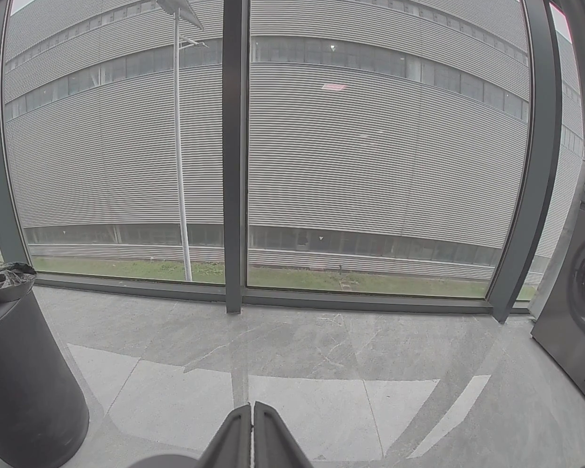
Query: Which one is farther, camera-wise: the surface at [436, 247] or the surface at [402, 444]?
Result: the surface at [436, 247]
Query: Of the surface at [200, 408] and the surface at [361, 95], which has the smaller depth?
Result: the surface at [200, 408]
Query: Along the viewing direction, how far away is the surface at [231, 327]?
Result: around 396 mm
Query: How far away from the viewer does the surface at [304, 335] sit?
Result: around 399 mm
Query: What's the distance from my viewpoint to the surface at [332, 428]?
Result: around 234 mm
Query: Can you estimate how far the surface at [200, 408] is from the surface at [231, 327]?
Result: around 168 mm
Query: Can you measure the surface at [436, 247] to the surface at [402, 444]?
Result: around 391 mm
